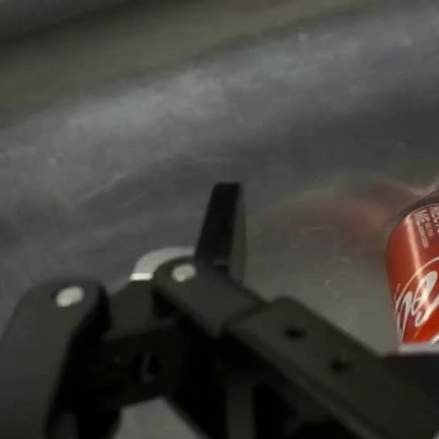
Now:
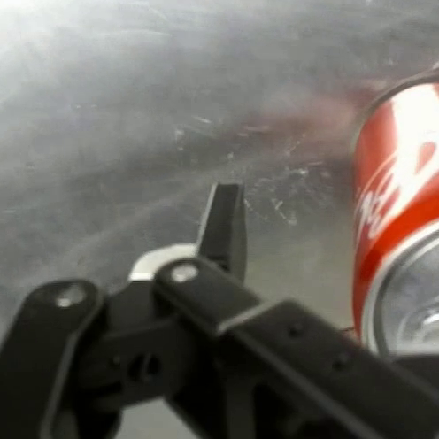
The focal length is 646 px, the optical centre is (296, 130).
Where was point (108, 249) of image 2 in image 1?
hidden
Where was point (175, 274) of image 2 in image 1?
on the gripper
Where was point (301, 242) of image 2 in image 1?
[342, 308]
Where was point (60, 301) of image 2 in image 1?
on the gripper
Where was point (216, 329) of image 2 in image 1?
on the gripper
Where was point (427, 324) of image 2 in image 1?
out of view
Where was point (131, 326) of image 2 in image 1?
on the gripper
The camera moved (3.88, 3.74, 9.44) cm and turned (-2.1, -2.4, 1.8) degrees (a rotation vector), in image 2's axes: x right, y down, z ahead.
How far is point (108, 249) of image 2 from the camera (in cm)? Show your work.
Match in image 1: hidden, so can't triangulate
Depth ≈ 25.0 cm
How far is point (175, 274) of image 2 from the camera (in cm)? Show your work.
Match in image 1: it moves with the camera, so can't triangulate
Depth ≈ 11.3 cm
